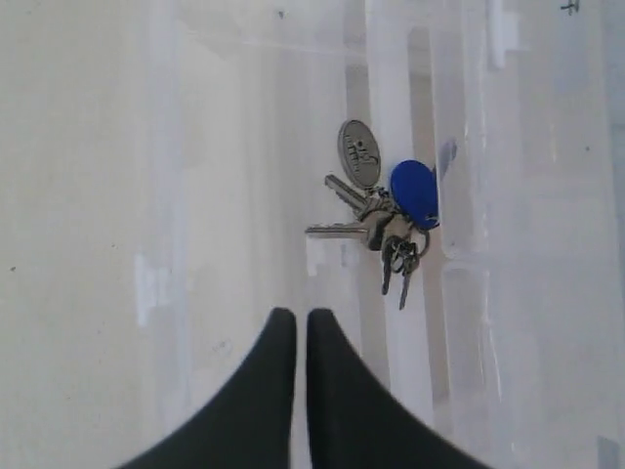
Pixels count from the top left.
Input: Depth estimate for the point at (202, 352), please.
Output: 291mm
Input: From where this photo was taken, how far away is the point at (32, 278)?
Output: 250mm
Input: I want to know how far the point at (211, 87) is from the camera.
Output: 302mm
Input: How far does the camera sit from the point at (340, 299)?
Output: 340mm
